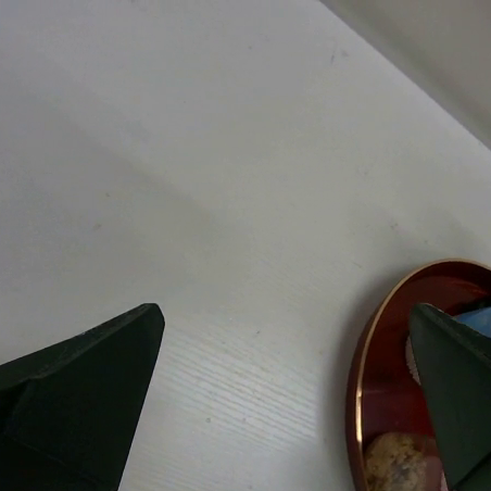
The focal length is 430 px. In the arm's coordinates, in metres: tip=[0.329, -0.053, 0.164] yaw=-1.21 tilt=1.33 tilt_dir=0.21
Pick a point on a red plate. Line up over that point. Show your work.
Red plate: at (386, 402)
Going straight down, the gripper lands at: (166, 372)
Offset right in the image ~ 0.176 m
Offset up in the image ~ -0.010 m
Image right, in the arm's axes = (cos(yaw), sin(yaw)) = (cos(-1.21), sin(-1.21)) = (0.353, -0.936)
Image up, in the arm's axes = (-sin(yaw), cos(yaw)) = (0.936, 0.353)
Move = offset right * image right + offset up * image up = 0.176 * (0.353, -0.936) + (-0.010) * (0.936, 0.353) = (0.053, -0.168) m
Goal = tip + move = (0.329, -0.053) + (0.053, -0.168) = (0.382, -0.221) m
Distance to move = sqrt(0.053**2 + (-0.168)**2) = 0.176 m
Lined up before moving (within 0.02 m)? 0.176 >= 0.02, so no
